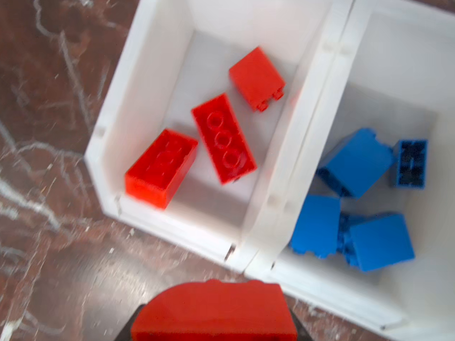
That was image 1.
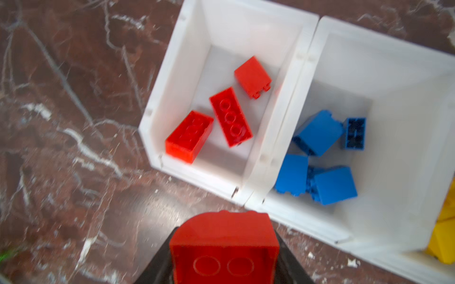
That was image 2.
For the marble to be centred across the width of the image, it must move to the right.
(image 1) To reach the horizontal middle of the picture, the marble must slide right.
